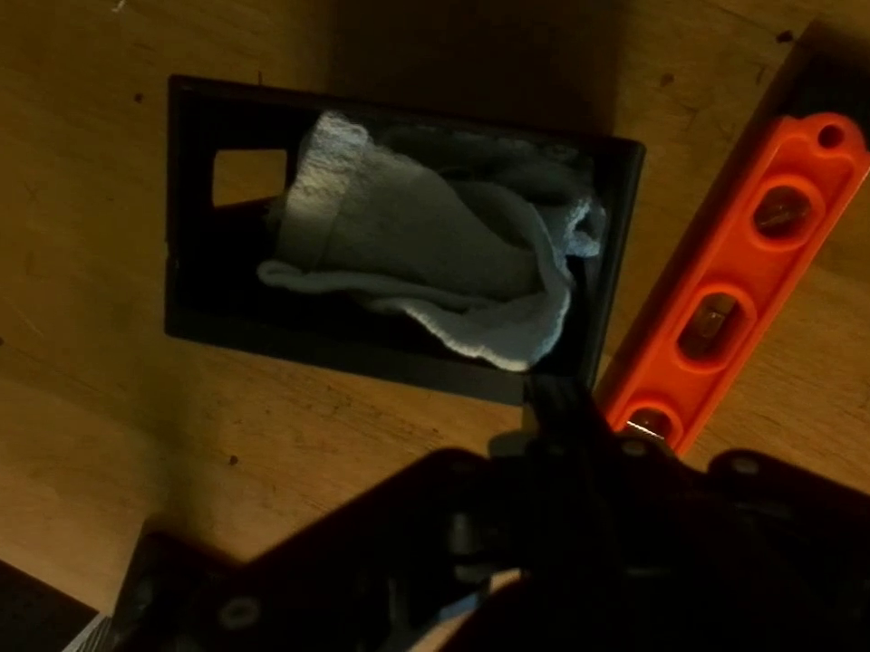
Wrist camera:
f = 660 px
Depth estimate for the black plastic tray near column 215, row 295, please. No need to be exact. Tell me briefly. Maybe 21 cm.
